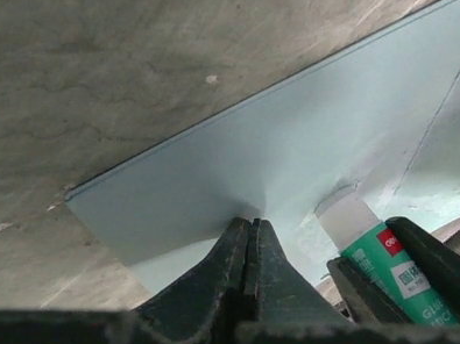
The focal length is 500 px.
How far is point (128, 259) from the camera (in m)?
0.12
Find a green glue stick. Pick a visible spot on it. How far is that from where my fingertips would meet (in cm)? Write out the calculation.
Where the fingertips would meet: at (251, 227), depth ≈ 14.9 cm
Green glue stick: at (367, 245), depth ≈ 17.0 cm
Ahead = object depth - fingertip depth = 17.0 - 14.9 = 2.1 cm
Right of the fingertips ≈ 3.8 cm
Down from the fingertips ≈ 0.9 cm
Total distance = sqrt(ahead^2 + right^2 + down^2) = sqrt(2.1^2 + 3.8^2 + 0.9^2) = 4.4 cm
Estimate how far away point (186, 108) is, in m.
0.09
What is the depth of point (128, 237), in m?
0.12
